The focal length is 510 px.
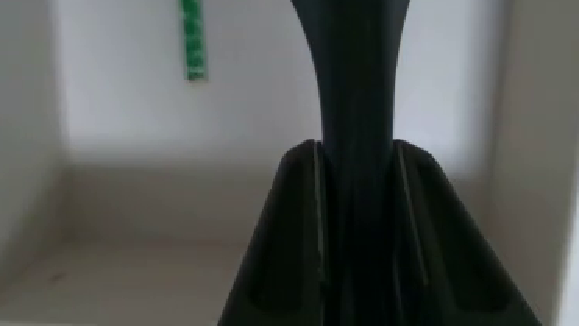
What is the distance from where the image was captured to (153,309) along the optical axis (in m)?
0.318

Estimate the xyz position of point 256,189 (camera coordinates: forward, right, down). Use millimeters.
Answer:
(403, -25, 21)

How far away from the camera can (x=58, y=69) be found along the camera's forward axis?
0.390 m

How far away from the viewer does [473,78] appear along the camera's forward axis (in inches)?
14.47

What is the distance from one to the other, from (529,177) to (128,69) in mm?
295

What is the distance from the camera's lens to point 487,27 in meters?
0.357

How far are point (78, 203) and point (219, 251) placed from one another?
119 mm

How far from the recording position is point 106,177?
0.410 m

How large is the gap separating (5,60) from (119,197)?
0.423 ft

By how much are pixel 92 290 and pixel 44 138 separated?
120 mm

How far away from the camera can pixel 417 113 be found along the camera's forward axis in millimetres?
379

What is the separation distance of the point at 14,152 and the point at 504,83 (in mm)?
334

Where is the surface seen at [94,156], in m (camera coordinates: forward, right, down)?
(0.408, -0.152, -0.005)

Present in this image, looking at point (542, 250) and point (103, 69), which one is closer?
point (542, 250)

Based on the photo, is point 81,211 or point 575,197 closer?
point 575,197

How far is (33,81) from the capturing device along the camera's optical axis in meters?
0.365

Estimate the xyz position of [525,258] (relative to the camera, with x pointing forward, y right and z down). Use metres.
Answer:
(0.287, 0.137, 0.055)

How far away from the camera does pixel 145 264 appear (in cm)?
37.3

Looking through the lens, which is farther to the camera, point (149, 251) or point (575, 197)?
point (149, 251)

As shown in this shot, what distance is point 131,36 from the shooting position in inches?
15.50

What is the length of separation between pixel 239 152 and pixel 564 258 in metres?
0.242
